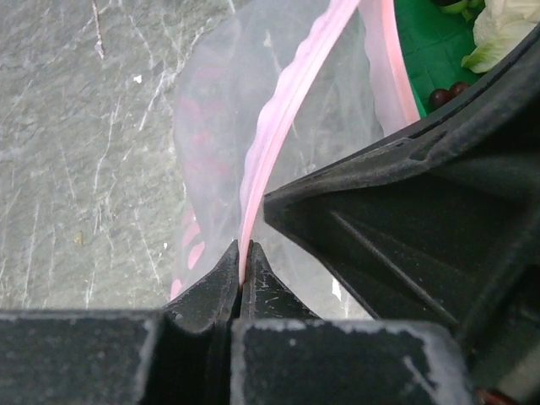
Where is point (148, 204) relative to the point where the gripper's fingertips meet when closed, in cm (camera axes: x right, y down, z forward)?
(-14.7, -1.6, 31.4)

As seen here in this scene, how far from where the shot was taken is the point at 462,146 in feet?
0.22

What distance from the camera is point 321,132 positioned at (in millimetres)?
419

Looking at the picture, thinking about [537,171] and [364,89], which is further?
[364,89]

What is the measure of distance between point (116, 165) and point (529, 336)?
0.49 metres

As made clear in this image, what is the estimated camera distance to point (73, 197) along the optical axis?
48.9 centimetres

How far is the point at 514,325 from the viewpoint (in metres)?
0.07

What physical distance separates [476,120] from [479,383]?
5.9 centimetres

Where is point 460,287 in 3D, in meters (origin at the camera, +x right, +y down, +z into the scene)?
(0.046, 0.020, 0.088)

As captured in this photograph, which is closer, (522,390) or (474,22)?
(522,390)

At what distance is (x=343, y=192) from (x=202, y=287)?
0.05 m

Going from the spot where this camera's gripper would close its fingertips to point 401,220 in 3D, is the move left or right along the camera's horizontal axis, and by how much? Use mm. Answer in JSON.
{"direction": "right", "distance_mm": 43}

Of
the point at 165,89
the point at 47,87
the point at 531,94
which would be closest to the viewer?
the point at 531,94

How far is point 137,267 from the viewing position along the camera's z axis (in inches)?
18.16

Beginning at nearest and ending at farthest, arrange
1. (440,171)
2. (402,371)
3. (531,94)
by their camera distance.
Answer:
1. (402,371)
2. (531,94)
3. (440,171)

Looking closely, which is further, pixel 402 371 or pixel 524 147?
pixel 524 147

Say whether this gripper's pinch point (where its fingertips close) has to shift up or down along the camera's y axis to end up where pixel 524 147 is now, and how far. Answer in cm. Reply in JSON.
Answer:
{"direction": "up", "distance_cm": 2.8}

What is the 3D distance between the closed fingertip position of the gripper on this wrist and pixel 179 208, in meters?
0.32

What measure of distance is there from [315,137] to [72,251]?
35.4 centimetres

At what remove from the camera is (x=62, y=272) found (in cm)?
48.6

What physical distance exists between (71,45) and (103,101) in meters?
0.10

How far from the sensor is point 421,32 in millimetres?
398

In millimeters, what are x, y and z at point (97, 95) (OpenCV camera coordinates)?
(-235, -145, 489)

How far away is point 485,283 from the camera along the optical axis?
75mm

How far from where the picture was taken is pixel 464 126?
66 mm

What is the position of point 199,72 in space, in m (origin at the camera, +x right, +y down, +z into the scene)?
(-0.087, -0.160, 0.448)

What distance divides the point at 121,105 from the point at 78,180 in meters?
0.12
